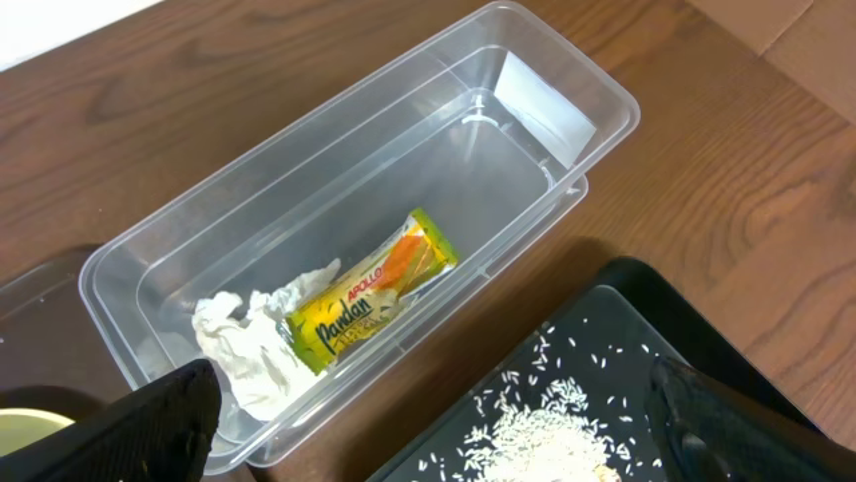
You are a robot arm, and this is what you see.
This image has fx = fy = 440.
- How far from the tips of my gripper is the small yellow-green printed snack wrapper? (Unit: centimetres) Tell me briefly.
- approx 21.3 cm
